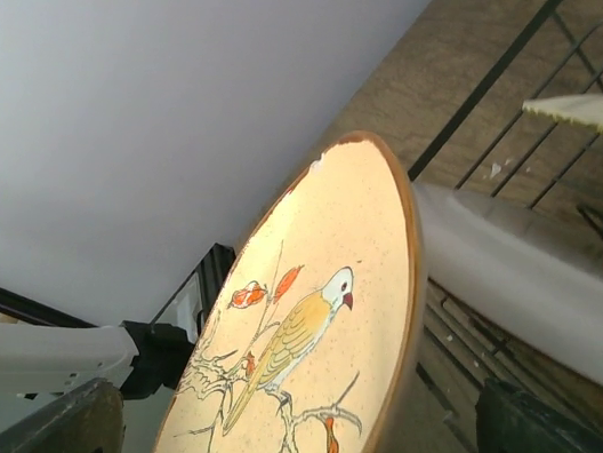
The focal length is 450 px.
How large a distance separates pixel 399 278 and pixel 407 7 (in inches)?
29.50

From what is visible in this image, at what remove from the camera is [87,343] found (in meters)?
0.448

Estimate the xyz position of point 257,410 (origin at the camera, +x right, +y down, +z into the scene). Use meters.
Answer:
(-0.017, 0.072, 0.173)

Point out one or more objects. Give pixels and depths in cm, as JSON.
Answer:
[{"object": "tan plate", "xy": [307, 348], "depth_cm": 15.2}]

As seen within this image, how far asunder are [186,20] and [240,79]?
0.116 m

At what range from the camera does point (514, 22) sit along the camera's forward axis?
0.504m

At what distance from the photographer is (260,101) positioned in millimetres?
751

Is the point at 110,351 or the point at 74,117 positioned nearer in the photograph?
the point at 110,351

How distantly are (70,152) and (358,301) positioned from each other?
2.337 ft

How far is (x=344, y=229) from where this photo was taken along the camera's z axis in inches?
6.34

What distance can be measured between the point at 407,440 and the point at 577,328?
0.852 ft

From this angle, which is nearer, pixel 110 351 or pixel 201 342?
pixel 201 342

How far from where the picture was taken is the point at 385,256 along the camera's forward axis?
120 millimetres

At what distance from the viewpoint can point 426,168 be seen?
19.37 inches

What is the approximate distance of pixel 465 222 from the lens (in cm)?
17.1

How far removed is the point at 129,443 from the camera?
0.699 meters

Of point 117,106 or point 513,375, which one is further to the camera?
point 117,106

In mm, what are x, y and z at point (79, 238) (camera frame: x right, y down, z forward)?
(-394, 21, 779)
